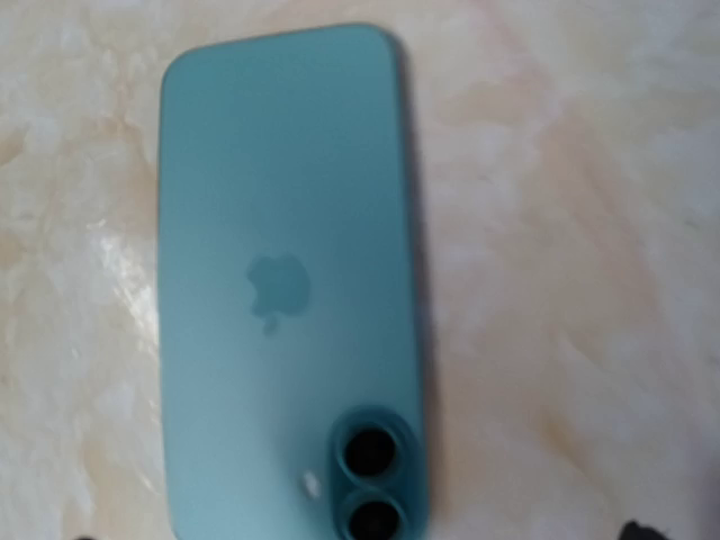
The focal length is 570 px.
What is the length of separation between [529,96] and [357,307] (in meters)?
0.076

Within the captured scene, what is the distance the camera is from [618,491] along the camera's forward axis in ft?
0.448

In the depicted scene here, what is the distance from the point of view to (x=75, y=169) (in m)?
0.175

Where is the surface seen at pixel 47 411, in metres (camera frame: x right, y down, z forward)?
(-0.097, 0.045, 0.167)

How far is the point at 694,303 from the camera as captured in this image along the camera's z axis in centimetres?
13.9

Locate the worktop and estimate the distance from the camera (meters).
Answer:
(563, 225), 0.147 meters

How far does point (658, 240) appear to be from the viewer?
142mm

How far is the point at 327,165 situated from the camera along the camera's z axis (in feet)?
0.517

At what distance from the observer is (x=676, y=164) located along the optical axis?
0.472 feet

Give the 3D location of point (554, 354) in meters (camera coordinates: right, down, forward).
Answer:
(0.052, 0.022, 0.144)

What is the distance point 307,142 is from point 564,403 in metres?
0.100

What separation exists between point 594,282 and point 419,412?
57 millimetres

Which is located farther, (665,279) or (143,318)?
(143,318)

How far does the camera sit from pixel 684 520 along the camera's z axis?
0.132 meters

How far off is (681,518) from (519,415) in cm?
5.3

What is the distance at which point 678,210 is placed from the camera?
0.467 ft
